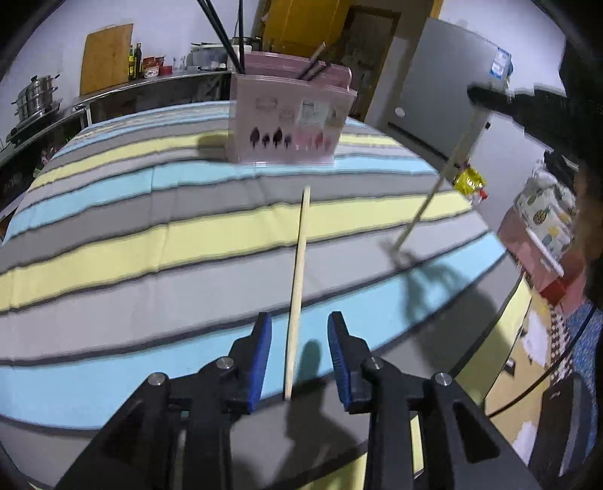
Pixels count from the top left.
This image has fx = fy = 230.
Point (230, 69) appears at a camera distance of 97.9 cm.
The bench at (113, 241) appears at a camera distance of 14.8 cm.
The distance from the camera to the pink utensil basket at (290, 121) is 23.3 cm.
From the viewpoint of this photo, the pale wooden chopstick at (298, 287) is 16.3 cm away.
